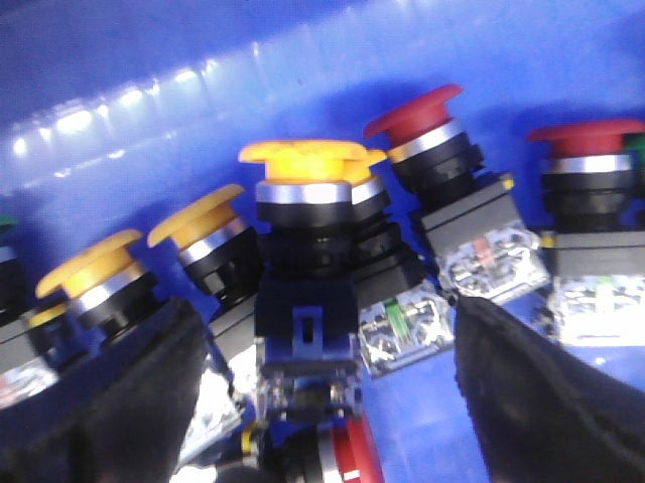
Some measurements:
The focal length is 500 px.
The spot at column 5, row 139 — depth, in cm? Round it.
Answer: 18 cm.
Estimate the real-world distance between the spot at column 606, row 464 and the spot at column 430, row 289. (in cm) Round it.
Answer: 10 cm.
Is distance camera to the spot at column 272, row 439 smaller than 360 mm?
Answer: Yes.
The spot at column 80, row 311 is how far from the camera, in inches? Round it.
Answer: 6 in.
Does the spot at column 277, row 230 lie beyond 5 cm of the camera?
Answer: Yes.
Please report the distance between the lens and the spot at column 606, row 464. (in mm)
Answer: 59 mm.
